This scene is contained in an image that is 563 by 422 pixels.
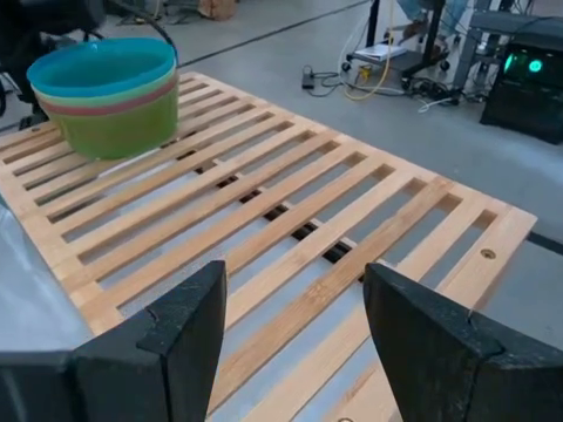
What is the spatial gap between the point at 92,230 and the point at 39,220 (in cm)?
4.0

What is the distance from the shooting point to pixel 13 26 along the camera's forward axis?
373 millimetres

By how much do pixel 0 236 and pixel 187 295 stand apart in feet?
1.824

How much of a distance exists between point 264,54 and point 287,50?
229 mm

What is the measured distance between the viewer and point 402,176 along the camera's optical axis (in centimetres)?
29.9

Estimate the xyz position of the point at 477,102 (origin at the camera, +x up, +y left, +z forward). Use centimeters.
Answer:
(74.3, -134.1, 265.9)

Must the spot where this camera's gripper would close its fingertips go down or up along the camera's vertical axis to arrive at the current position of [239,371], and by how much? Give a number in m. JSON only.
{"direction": "down", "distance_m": 0.056}

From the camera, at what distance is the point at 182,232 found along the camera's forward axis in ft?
0.823

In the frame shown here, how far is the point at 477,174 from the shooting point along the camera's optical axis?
2.029 metres

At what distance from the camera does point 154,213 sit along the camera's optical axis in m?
0.257

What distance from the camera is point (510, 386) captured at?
54mm

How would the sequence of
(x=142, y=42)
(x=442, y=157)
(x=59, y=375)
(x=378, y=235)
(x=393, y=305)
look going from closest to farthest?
1. (x=59, y=375)
2. (x=393, y=305)
3. (x=378, y=235)
4. (x=142, y=42)
5. (x=442, y=157)

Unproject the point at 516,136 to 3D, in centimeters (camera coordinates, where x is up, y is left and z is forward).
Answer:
(44.2, -139.1, 231.0)

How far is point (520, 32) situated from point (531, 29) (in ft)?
0.221

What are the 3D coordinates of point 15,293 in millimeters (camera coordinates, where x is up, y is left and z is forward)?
(-97, 312, 425)

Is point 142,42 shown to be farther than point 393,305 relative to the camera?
Yes

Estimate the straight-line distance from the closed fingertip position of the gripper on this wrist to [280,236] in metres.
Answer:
0.138

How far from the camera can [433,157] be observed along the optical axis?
2149mm

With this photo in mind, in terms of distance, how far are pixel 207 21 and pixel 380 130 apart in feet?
9.158

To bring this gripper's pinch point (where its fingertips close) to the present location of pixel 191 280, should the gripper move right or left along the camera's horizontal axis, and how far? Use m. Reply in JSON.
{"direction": "left", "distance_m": 0.026}

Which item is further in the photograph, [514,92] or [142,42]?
[514,92]

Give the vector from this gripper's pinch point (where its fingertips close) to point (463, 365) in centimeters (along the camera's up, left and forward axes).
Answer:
(-0.6, -2.5, -4.6)

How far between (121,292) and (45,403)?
0.189 meters

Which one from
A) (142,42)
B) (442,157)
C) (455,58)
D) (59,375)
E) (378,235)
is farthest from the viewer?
(455,58)

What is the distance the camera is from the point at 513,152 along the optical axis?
85.81 inches

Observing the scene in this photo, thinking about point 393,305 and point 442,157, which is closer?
point 393,305

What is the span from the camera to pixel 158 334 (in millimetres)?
63
